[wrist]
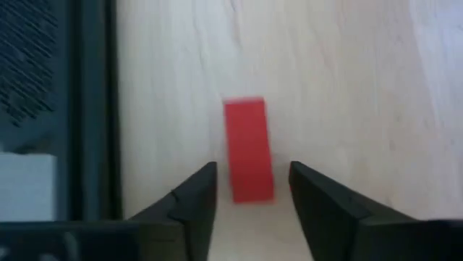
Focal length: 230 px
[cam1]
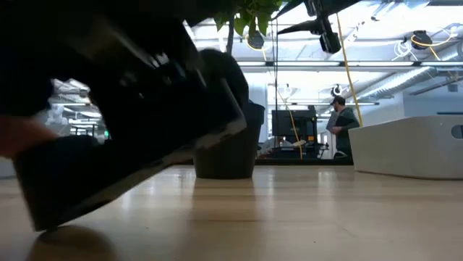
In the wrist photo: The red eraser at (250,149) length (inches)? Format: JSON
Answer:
{"value_in": 1.9}
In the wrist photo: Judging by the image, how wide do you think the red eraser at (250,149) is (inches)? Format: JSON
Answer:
{"value_in": 0.8}
